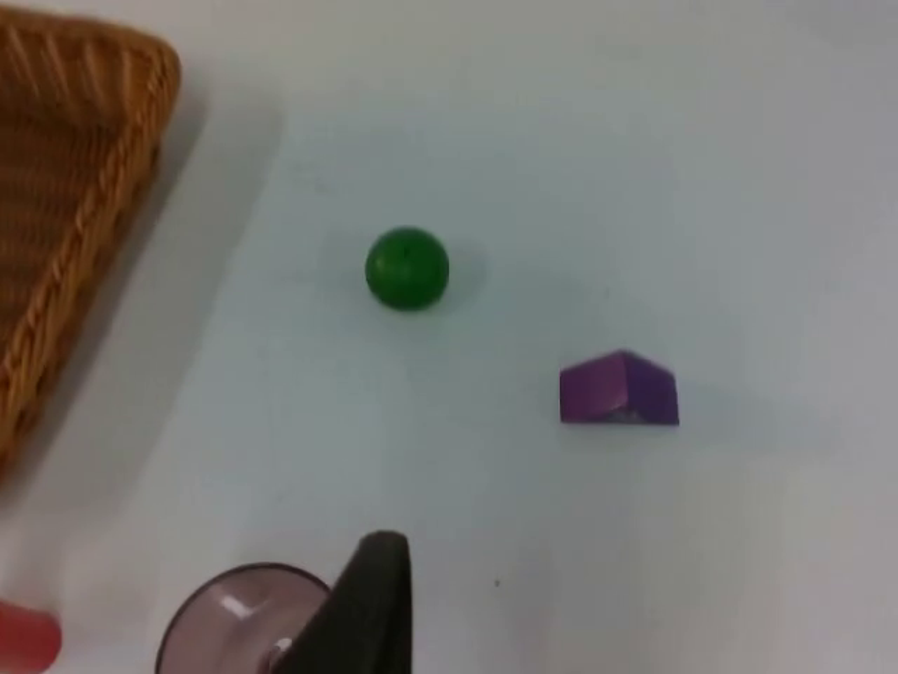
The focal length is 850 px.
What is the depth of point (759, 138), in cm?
51.6
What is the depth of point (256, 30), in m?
0.561
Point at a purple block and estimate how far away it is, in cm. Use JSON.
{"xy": [619, 386], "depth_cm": 40.9}
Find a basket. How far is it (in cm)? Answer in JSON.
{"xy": [89, 87], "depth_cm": 48.6}
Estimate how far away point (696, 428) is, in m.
0.433
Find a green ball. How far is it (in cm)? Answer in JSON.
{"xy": [407, 266], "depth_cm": 43.7}
